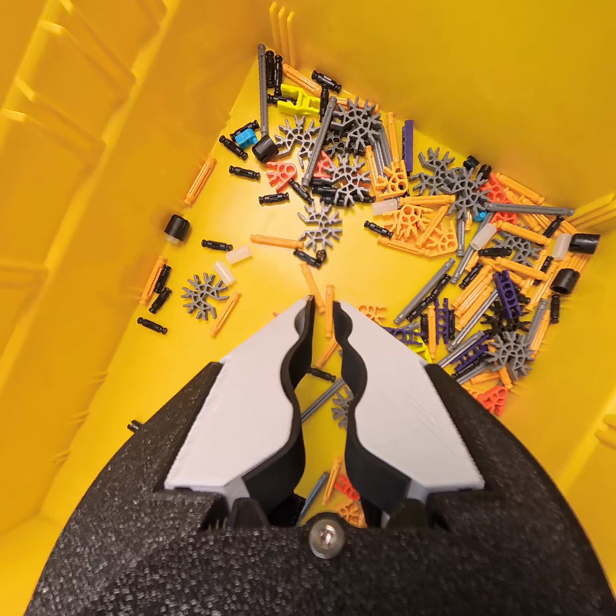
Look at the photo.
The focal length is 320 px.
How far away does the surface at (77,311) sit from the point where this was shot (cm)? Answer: ~13cm
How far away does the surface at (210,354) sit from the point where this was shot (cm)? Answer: ~16cm
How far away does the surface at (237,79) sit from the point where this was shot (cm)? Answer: ~16cm
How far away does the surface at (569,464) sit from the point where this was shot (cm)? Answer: ~10cm
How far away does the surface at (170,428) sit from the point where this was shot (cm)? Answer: ~8cm
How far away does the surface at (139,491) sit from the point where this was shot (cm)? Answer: ~6cm
